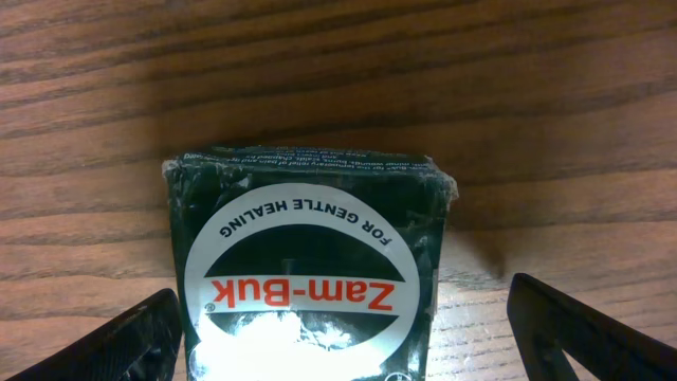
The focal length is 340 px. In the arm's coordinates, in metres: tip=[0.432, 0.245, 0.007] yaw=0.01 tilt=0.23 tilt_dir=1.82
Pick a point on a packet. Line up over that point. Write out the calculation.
Packet: pixel (309, 223)
Where the gripper would land: (334, 315)
Error right in the picture: about -0.005 m
Error up in the picture: about 0.030 m
Picture right, in the arm's axes = (cos(yaw), sin(yaw)) = (cos(0.01), sin(0.01)) = (1.000, 0.010)
Picture up, in the arm's axes = (-sin(yaw), cos(yaw)) = (-0.010, 1.000)
Move = error right * picture right + error up * picture up = -0.005 * (1.000, 0.010) + 0.030 * (-0.010, 1.000) = (-0.005, 0.030) m
Target = tip + move = (0.432, 0.245) + (-0.005, 0.030) = (0.427, 0.275) m
Distance to move = sqrt((-0.005)^2 + 0.030^2) = 0.030 m
Lined up to begin with (within 0.02 m)? 0.030 >= 0.02, so no
